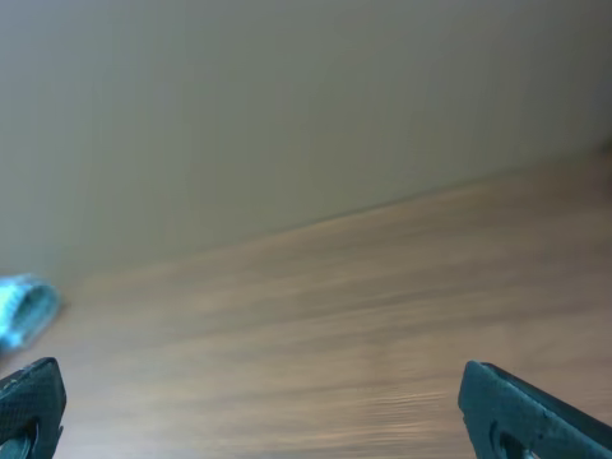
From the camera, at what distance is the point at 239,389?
37.4 centimetres

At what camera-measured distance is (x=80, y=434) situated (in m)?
0.383

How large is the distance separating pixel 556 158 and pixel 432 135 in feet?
0.546

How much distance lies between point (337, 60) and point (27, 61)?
423 millimetres

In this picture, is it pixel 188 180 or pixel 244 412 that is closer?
pixel 244 412

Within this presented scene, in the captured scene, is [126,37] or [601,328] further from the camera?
[126,37]

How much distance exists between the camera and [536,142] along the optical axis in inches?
22.23

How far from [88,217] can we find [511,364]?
2.081 feet

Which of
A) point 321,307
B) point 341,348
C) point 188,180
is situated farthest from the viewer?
point 188,180

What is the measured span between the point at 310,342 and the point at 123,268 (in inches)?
18.11

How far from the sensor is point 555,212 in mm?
468

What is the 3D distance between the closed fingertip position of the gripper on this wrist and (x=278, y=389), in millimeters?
287

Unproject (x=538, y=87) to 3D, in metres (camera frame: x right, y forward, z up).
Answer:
(0.284, 0.528, 0.174)

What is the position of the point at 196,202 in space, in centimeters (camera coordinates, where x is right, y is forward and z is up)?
(-17.2, 63.9, 4.3)

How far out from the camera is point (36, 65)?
538mm

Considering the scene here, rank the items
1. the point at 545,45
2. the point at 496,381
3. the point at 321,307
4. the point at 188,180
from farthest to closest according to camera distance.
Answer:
1. the point at 188,180
2. the point at 545,45
3. the point at 321,307
4. the point at 496,381

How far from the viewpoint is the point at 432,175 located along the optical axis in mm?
596

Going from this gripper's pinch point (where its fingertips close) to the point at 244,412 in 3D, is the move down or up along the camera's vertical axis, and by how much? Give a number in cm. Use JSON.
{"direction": "down", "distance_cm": 12.2}

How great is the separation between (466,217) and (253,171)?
0.965 ft

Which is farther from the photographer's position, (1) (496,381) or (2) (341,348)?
(2) (341,348)

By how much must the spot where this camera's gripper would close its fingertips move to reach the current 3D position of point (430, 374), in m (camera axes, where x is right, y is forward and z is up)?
(0.104, 0.234, -0.077)

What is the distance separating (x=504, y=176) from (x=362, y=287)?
0.906 ft

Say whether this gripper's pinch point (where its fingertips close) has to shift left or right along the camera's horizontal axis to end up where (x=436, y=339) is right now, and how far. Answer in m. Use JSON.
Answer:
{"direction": "right", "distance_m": 0.117}

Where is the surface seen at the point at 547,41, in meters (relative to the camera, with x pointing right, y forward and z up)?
(0.280, 0.502, 0.219)

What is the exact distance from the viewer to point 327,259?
533mm

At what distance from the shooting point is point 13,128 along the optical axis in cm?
58.8

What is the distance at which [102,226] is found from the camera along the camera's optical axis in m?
0.673
